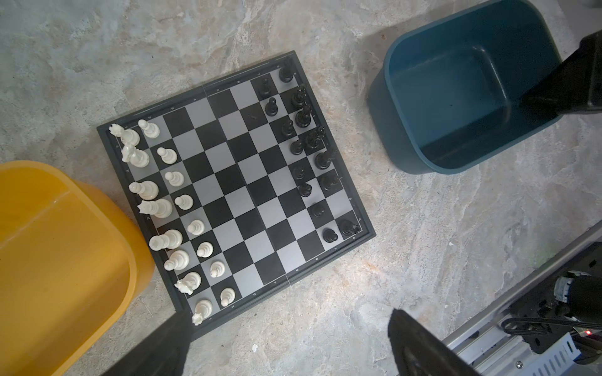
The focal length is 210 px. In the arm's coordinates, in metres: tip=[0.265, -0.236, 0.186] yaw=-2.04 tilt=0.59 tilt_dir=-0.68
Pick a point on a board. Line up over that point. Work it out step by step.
Board: at (247, 183)
Where the gripper would land: (270, 261)
Error right in the image ≈ -0.028 m
Error up in the image ≈ 0.088 m
Image right, in the arm's axes = (cos(yaw), sin(yaw)) = (cos(-2.04), sin(-2.04)) = (-0.452, -0.892)
Image up, in the arm's axes = (-sin(yaw), cos(yaw)) = (0.892, -0.452)
Move = error right × image right + error up × image up = -0.028 × (-0.452, -0.892) + 0.088 × (0.892, -0.452) = (0.091, -0.015) m
Goal = tip + move = (0.265, -0.236) + (0.091, -0.015) = (0.356, -0.251) m
Distance to move = √(0.091² + (-0.015)²) = 0.092 m
Lined up before the move (within 0.02 m)? 0.092 ≥ 0.02, so no
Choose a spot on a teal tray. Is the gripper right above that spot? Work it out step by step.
Teal tray: at (400, 146)
Where the gripper would land: (270, 261)
Error right in the image ≈ 0.159 m
Error up in the image ≈ 0.129 m
Image right, in the arm's axes = (cos(yaw), sin(yaw)) = (cos(-2.04), sin(-2.04)) = (-0.452, -0.892)
Image up, in the arm's axes = (-sin(yaw), cos(yaw)) = (0.892, -0.452)
Move = error right × image right + error up × image up = 0.159 × (-0.452, -0.892) + 0.129 × (0.892, -0.452) = (0.043, -0.200) m
Goal = tip + move = (0.265, -0.236) + (0.043, -0.200) = (0.308, -0.436) m
Distance to move = √(0.043² + (-0.200)²) = 0.205 m
Lined up (within 0.02 m)? 0.205 ≥ 0.02, so no
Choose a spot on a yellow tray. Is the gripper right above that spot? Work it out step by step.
Yellow tray: at (65, 260)
Where the gripper would land: (270, 261)
Error right in the image ≈ -0.233 m
Error up in the image ≈ 0.006 m
Image right, in the arm's axes = (cos(yaw), sin(yaw)) = (cos(-2.04), sin(-2.04)) = (-0.452, -0.892)
Image up, in the arm's axes = (-sin(yaw), cos(yaw)) = (0.892, -0.452)
Move = error right × image right + error up × image up = -0.233 × (-0.452, -0.892) + 0.006 × (0.892, -0.452) = (0.111, 0.205) m
Goal = tip + move = (0.265, -0.236) + (0.111, 0.205) = (0.376, -0.031) m
Distance to move = √(0.111² + 0.205²) = 0.233 m
Lined up (within 0.02 m)? 0.233 ≥ 0.02, so no
